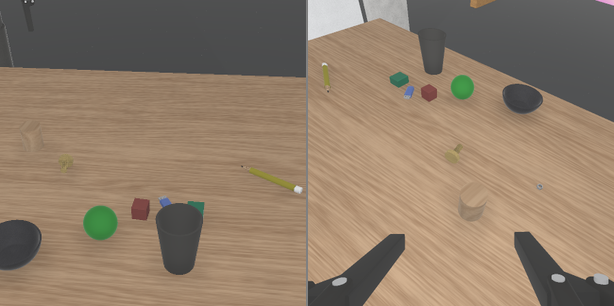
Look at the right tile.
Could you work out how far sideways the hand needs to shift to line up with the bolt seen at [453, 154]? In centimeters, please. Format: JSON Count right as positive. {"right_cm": -2.7}
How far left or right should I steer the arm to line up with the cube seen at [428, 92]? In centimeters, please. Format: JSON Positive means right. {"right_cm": -9.4}
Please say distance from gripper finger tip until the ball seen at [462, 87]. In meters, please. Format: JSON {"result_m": 0.429}
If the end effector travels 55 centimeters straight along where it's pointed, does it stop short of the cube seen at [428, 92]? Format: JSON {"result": false}
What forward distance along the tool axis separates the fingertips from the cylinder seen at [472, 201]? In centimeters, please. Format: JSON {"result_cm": 18.5}
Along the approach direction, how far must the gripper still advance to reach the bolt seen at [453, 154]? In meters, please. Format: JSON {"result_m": 0.267}
